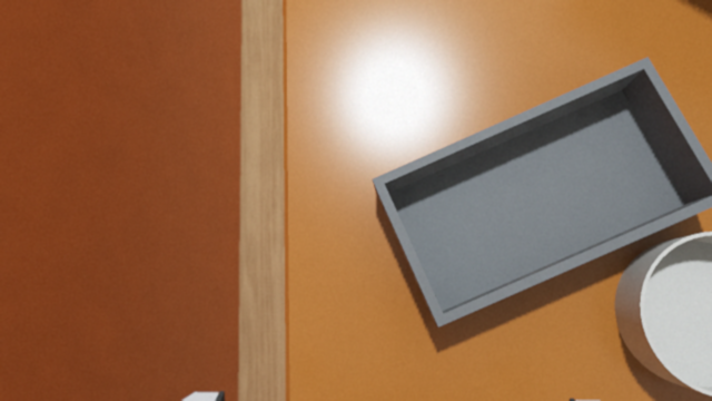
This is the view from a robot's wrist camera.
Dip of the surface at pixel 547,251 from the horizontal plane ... 0 deg
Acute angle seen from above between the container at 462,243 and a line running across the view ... 23 deg
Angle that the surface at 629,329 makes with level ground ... 89 deg
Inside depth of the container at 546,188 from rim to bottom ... 0.019 meters
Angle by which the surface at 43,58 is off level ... 90 deg
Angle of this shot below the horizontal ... 78 deg
